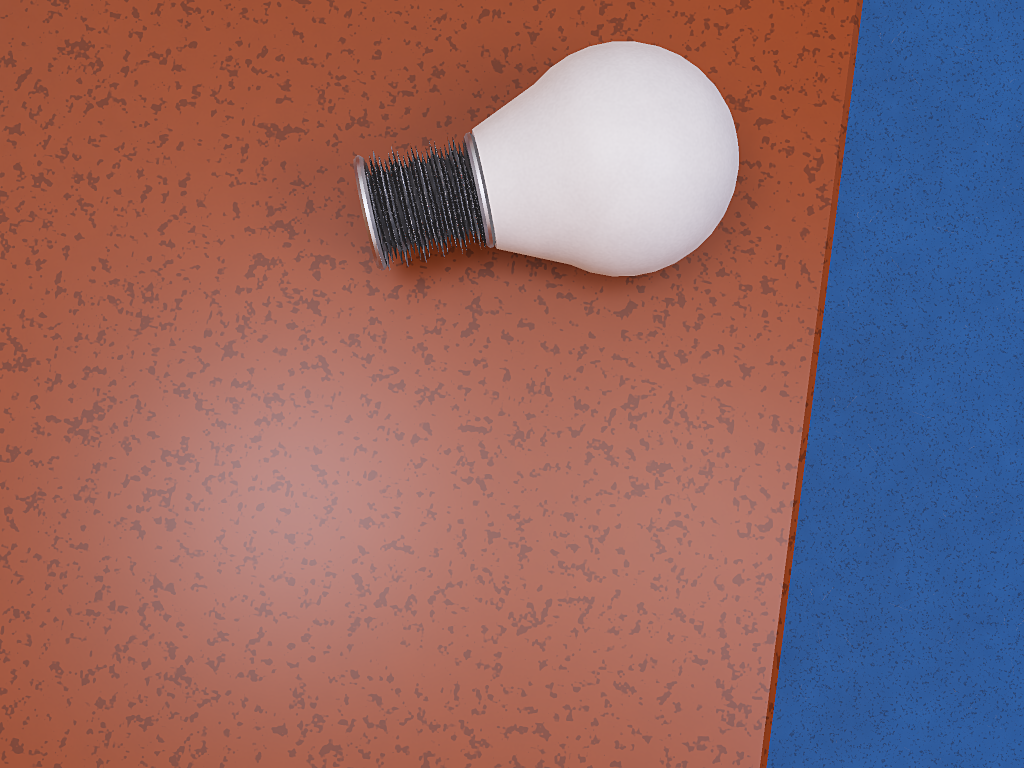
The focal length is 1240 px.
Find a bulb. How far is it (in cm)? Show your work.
Location: (572, 169)
Edge pixels: (363, 216), (735, 133)
Apparent size = sqrt((735 - 363)^2 + (216 - 133)^2) = 381 px
Actual size: about 7.8 cm
Distance = focal length * actual size / apparent size = 1240 * 7.8 / 381 = 25.4 cm
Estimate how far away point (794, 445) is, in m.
0.286
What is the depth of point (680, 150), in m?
0.245
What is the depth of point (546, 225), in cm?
25.4
